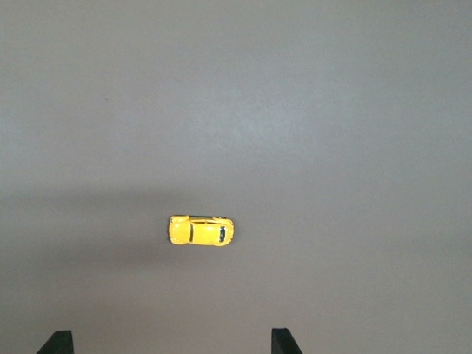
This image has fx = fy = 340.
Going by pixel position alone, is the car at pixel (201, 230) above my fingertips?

yes

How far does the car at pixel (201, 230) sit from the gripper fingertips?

~38.2 centimeters

